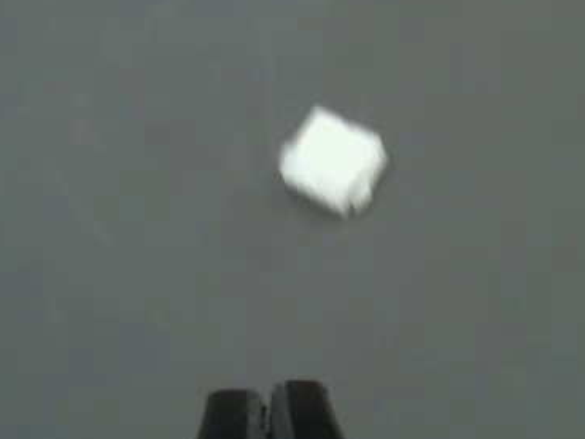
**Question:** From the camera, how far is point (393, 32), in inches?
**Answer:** The camera is 12.8 in from point (393, 32).

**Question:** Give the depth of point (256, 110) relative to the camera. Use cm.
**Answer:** Maybe 32.6 cm.

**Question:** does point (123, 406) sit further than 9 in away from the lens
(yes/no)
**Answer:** yes

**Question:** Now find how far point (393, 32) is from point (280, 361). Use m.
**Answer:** Estimated: 0.118 m.

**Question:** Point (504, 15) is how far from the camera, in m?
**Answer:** 0.317 m or so.

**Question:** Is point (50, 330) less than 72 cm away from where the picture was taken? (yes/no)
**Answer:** yes

